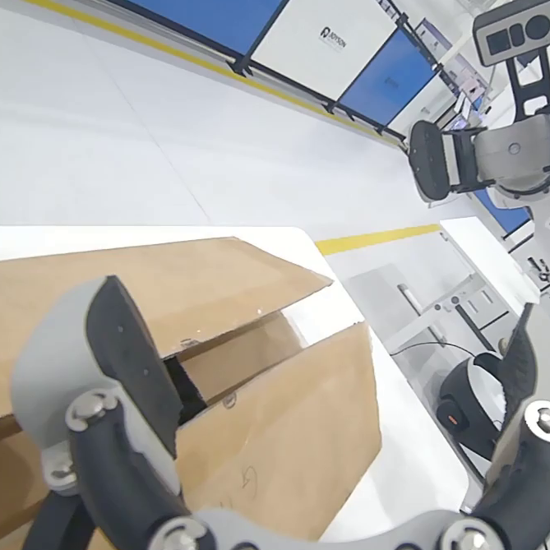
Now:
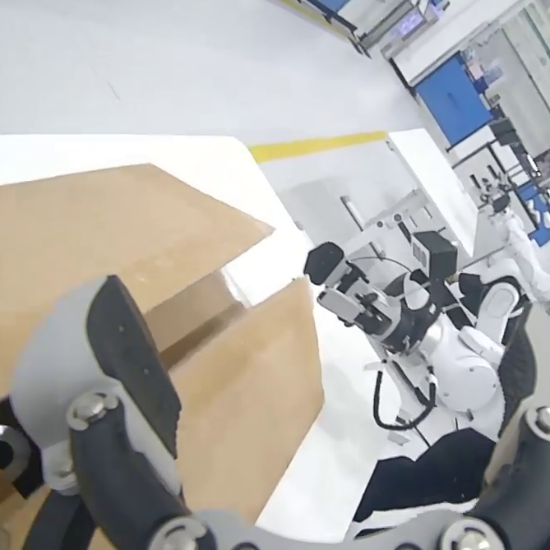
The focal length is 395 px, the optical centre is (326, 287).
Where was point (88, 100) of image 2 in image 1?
[174, 208]
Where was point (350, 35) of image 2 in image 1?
[400, 143]
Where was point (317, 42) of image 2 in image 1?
[370, 152]
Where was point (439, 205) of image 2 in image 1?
[498, 288]
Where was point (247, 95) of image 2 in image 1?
[307, 199]
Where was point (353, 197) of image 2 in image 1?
[409, 285]
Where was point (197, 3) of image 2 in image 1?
[266, 128]
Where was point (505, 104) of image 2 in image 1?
out of view
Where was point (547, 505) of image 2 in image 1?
on the gripper
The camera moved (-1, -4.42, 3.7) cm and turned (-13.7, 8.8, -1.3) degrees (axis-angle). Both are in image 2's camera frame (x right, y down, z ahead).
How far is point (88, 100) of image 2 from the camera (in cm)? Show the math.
Same point in image 1: (174, 208)
Lens distortion: too large to triangulate
Estimated depth ≈ 128.4 cm
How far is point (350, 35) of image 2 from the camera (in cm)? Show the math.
Same point in image 1: (400, 143)
Lens distortion: small
Corrected for the turn = (400, 143) rotated by (13.7, -8.8, 1.3) degrees = (348, 29)
Disparity in y = 29 - 35 = -6 px, too small to triangulate
Estimated depth ≈ 514.1 cm
